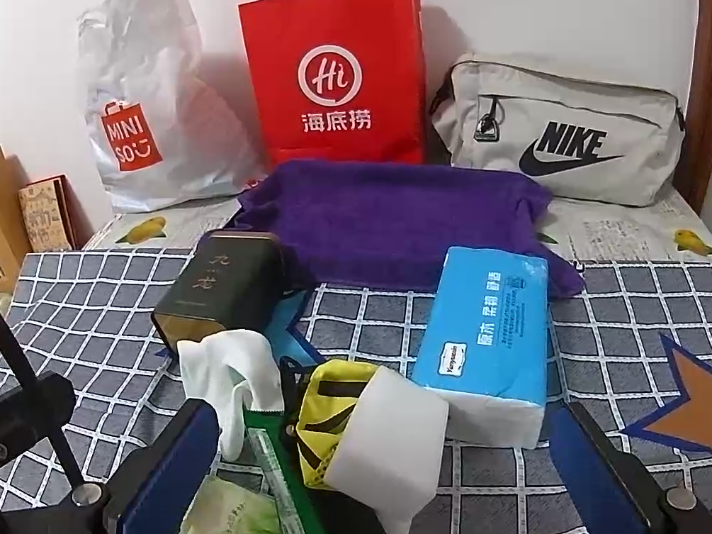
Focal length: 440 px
If a hook dragged the blue tissue pack at (483, 332) horizontally until it reached the nearer side edge of the picture, would it move right or left?
A) right
B) left

A) right

Would the blue tissue pack at (483, 332) sit on the left once the photo is rotated through 180 degrees?
A) yes
B) no

A) yes

